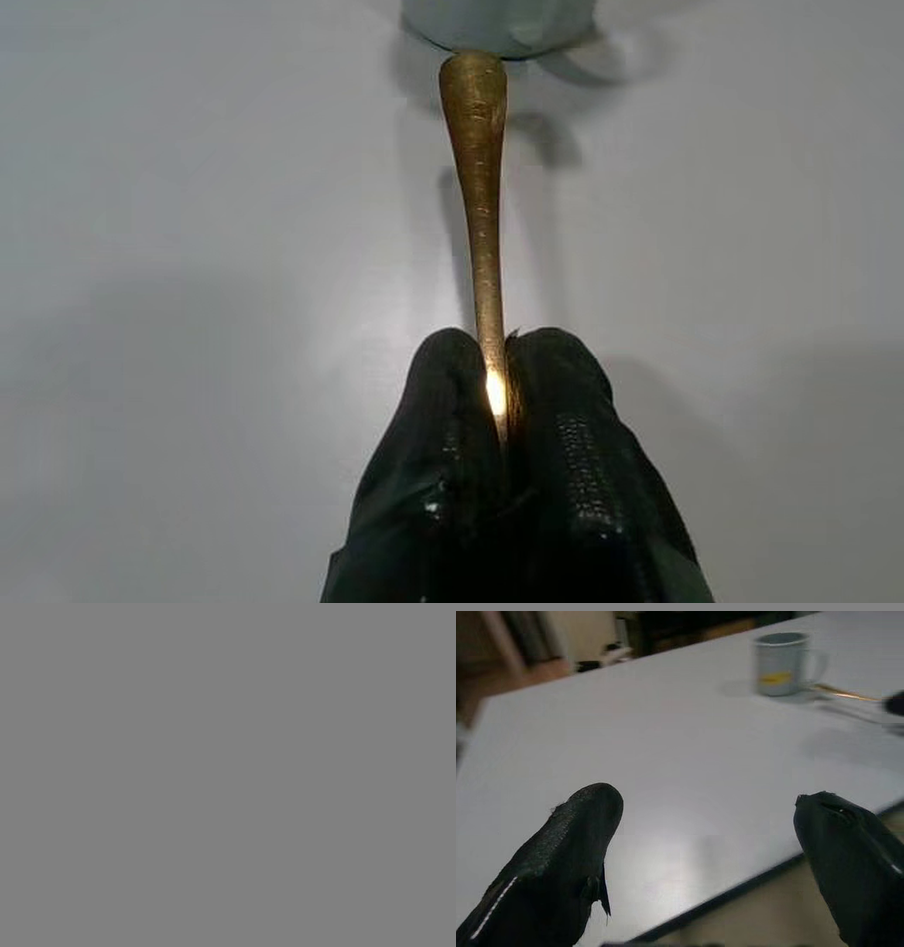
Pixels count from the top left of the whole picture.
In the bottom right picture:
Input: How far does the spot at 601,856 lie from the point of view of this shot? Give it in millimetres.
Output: Estimated at 85 millimetres.
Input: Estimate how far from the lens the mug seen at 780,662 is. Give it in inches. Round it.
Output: I'd estimate 16 inches.
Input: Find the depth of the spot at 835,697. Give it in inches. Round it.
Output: The camera is 16 inches from the spot at 835,697.
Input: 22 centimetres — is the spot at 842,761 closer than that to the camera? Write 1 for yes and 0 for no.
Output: 0
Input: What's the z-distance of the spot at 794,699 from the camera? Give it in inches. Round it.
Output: 17 inches from the camera.
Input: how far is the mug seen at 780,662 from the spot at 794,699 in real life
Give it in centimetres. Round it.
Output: approx 6 centimetres
